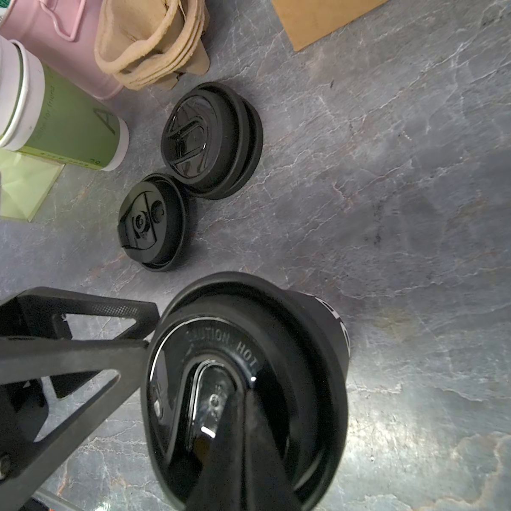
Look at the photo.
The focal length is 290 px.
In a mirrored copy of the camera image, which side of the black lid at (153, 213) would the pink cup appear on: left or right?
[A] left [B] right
[B] right
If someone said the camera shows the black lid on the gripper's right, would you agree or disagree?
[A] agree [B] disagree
[B] disagree
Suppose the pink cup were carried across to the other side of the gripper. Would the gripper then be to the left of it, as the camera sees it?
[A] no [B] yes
[B] yes
